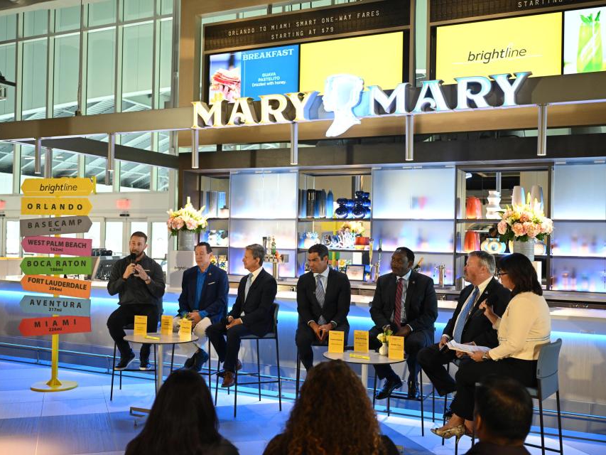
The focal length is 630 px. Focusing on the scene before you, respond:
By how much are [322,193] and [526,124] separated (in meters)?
2.54

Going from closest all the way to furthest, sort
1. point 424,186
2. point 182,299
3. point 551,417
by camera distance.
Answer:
point 551,417, point 182,299, point 424,186

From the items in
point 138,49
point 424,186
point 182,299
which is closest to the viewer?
point 182,299

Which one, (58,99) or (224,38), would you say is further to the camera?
(58,99)

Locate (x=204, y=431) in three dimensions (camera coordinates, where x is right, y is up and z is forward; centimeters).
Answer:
(-29, -59, 181)

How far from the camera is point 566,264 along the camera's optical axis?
6.93 metres

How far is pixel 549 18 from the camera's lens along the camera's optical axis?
6.79 m

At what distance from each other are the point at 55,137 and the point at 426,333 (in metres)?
4.17

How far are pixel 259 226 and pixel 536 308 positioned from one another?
483 cm

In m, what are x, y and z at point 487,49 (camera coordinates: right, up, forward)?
(2.05, 1.98, 7.06)

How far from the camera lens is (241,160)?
813 centimetres

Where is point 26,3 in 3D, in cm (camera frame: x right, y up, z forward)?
(-593, 480, 1343)

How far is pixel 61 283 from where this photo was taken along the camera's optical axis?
5.82m

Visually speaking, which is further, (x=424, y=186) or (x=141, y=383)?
(x=424, y=186)

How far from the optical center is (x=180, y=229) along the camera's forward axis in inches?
293

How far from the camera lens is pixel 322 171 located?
799 centimetres

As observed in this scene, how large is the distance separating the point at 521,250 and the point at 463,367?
1946mm

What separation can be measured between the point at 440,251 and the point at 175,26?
21.8 ft

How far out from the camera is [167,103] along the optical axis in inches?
512

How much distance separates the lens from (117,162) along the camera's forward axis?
14.2 meters

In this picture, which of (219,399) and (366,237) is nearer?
(219,399)

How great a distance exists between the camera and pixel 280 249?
8.12 m

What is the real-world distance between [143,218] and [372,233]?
7639mm
